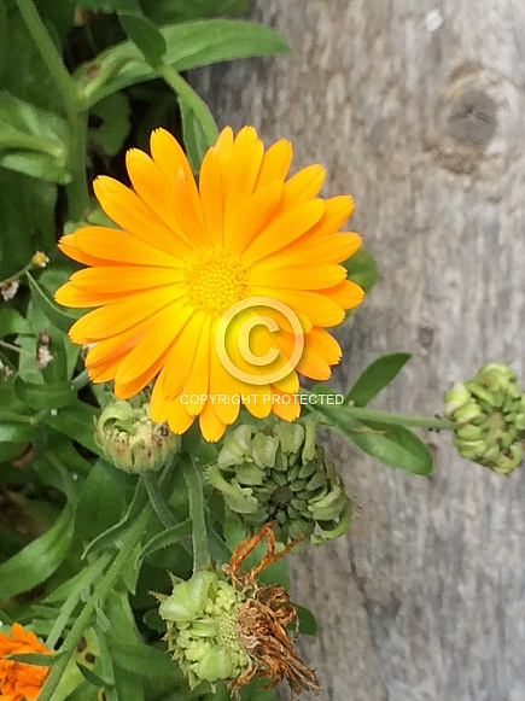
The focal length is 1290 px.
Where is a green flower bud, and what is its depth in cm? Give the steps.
Location: (283, 482)
Edges: (223, 444), (349, 525)
Apparent span = sqrt((349 - 223)^2 + (525 - 444)^2) = 150 px
Actual span ≈ 2.8 cm
Distance = focal length * actual span / apparent span = 1290 * 2.8 / 150 = 24.1 cm
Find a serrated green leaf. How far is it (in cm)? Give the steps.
Location: (178, 53)
Edges: (76, 80), (274, 31)
Apparent span = sqrt((274 - 76)^2 + (80 - 31)^2) = 204 px
Actual span ≈ 4.6 cm
Distance = focal length * actual span / apparent span = 1290 * 4.6 / 204 = 29.1 cm
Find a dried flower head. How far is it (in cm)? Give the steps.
Location: (267, 621)
Edges: (250, 538), (293, 696)
Apparent span = sqrt((293 - 250)^2 + (696 - 538)^2) = 164 px
Actual span ≈ 3.1 cm
Distance = focal length * actual span / apparent span = 1290 * 3.1 / 164 = 24.4 cm
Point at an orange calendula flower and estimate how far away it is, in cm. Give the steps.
Location: (214, 281)
Edges: (151, 416), (289, 144)
Apparent span = sqrt((289 - 151)^2 + (416 - 144)^2) = 305 px
Actual span ≈ 5.9 cm
Distance = focal length * actual span / apparent span = 1290 * 5.9 / 305 = 25.0 cm
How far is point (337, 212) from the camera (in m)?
0.243
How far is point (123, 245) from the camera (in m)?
0.250
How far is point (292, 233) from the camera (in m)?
0.245
